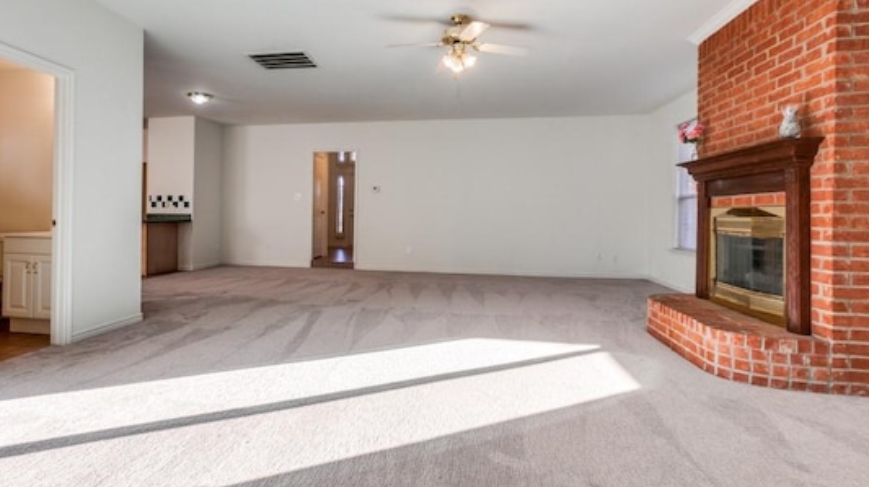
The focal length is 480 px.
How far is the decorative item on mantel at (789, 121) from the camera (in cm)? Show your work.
Endpoints: (789, 105), (789, 138)
Real size ≈ 19.5 cm
Size in pixels = 138 − 105 = 33 px
Distance = focal length × real size / size in pixels = 480 × 19.5 / 33 = 283.6 cm
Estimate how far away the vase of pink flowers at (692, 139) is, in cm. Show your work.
Endpoints: (691, 118), (691, 159)
Real size ≈ 35.1 cm
Size in pixels = 159 − 118 = 41 px
Distance = focal length × real size / size in pixels = 480 × 35.1 / 41 = 410.9 cm
